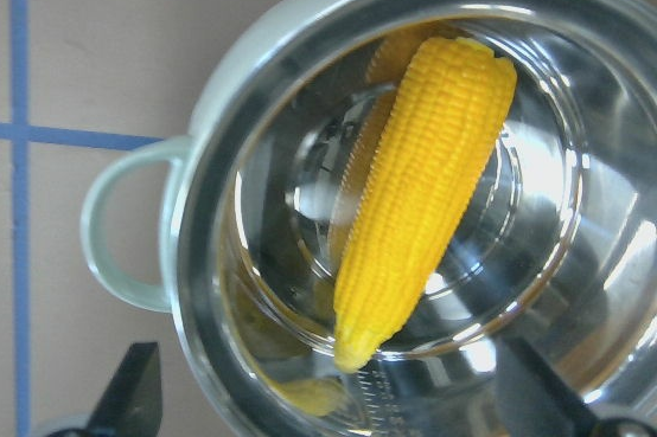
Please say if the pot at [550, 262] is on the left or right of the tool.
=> Right.
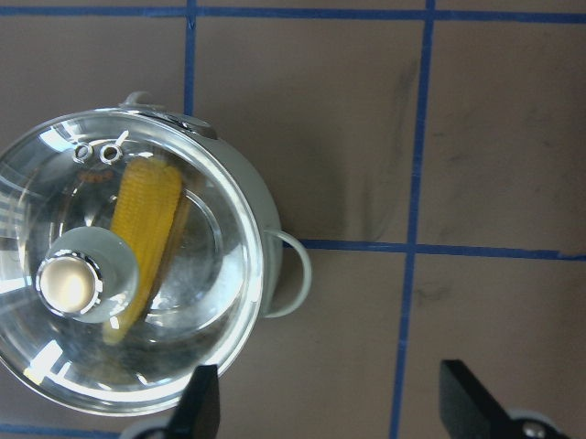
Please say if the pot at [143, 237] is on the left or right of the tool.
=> Left.
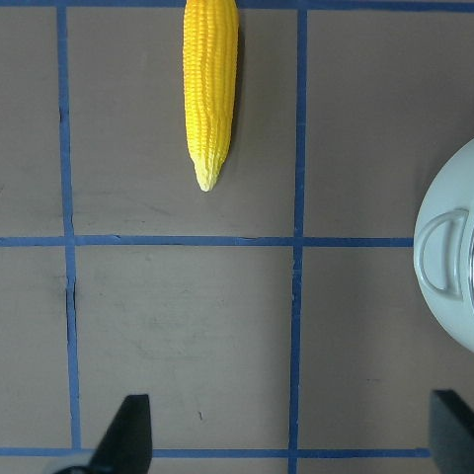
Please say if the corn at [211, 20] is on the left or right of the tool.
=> Left.
